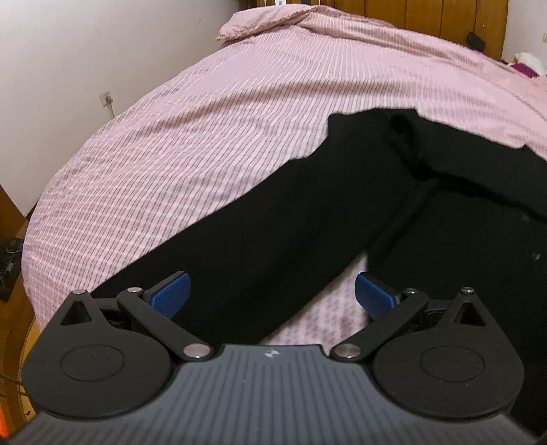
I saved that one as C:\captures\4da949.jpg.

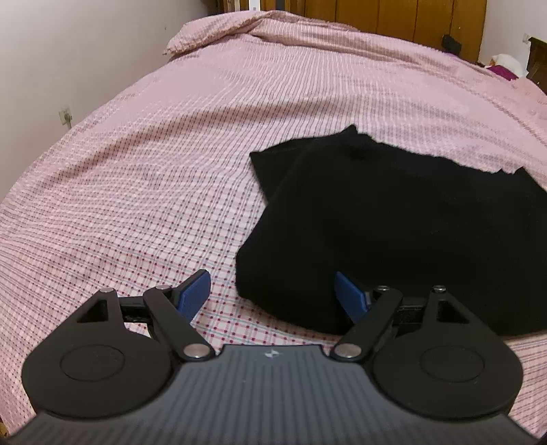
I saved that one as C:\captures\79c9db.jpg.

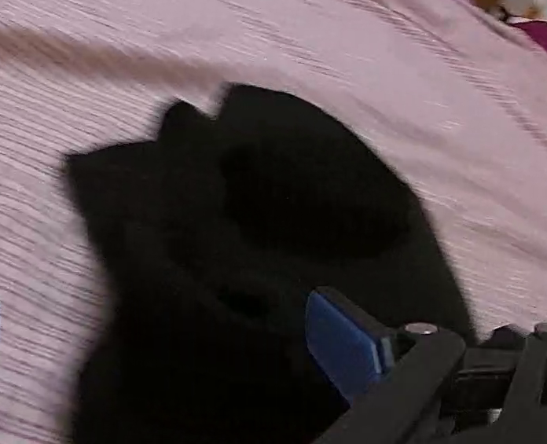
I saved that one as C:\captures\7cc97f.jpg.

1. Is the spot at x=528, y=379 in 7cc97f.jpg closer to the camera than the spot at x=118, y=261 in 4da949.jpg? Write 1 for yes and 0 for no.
1
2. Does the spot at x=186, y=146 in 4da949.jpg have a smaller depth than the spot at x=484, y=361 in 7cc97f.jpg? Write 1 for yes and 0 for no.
0
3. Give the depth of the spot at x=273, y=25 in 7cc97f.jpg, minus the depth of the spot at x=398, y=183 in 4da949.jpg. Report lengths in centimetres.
38.7 cm
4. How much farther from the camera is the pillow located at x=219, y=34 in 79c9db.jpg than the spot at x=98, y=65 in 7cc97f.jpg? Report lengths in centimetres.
40.3 cm
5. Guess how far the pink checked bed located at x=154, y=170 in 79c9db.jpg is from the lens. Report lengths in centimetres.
28.3 cm
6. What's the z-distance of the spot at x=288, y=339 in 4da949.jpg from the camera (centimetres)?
17.4 cm
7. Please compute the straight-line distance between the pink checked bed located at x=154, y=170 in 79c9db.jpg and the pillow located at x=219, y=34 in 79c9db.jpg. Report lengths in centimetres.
82.7 cm
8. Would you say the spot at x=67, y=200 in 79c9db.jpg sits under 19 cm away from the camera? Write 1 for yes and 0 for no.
0
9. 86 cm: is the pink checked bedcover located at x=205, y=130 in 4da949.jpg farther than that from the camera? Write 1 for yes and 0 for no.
0
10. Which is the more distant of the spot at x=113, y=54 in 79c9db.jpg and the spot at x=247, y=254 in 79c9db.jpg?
the spot at x=113, y=54 in 79c9db.jpg
